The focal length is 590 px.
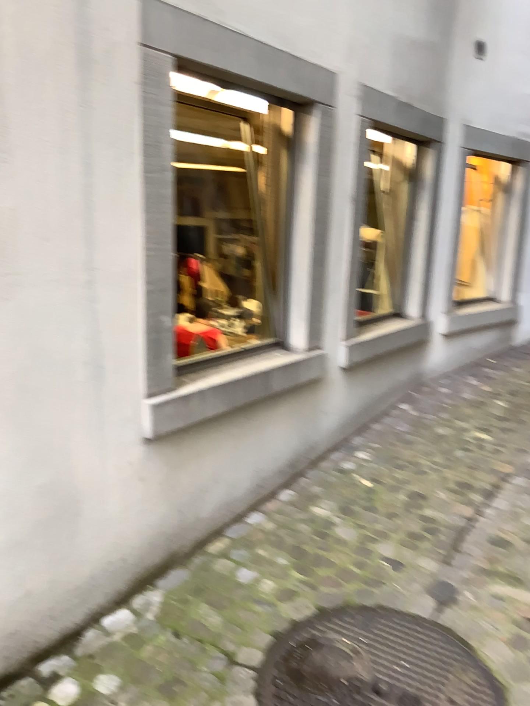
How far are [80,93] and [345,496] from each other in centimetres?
207

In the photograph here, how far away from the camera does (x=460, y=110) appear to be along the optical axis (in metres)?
3.81

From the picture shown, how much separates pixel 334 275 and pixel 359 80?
3.04ft

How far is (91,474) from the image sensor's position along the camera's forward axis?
190cm

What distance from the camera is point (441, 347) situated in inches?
163

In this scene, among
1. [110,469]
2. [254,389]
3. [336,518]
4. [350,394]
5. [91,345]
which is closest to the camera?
[91,345]

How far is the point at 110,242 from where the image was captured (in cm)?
184

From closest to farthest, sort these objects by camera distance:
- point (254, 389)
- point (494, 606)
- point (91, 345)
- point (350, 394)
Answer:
point (91, 345) → point (494, 606) → point (254, 389) → point (350, 394)

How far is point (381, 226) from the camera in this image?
3.29 meters

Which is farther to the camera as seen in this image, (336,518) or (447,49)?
(447,49)

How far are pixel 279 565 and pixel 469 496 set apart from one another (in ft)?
3.49

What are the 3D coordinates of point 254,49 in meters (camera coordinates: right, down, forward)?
(-0.04, -1.11, 2.20)

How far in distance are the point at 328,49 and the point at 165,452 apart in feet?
6.07

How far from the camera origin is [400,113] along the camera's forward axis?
3.15 m

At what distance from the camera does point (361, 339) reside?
322 centimetres

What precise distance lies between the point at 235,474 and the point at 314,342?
0.79 metres

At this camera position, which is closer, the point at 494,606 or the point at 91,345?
the point at 91,345

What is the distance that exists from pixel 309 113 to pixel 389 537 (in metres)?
1.96

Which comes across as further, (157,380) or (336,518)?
(336,518)

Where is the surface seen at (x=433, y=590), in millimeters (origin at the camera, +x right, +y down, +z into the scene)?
(634, 917, 2207)

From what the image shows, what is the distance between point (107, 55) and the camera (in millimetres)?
1718

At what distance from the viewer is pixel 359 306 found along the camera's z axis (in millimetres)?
3189

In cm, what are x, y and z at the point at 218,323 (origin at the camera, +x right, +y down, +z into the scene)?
(-35, -17, 446)
